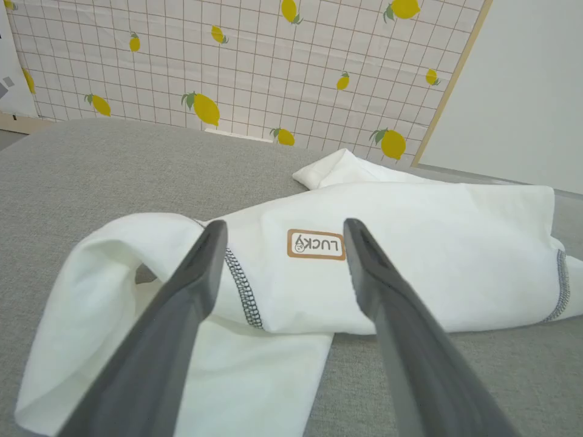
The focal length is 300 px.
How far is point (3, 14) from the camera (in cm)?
80.2
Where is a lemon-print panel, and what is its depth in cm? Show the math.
Pixel: (250, 61)
Endpoints: (35, 83), (449, 83)
Apparent size = 449 − 35 = 414 px
Physical size ≈ 125.0 cm
Distance from the camera = focal length × physical size / apparent size = 300 × 125.0 / 414 = 90.6 cm
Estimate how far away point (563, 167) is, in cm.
108.8
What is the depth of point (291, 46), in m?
0.801
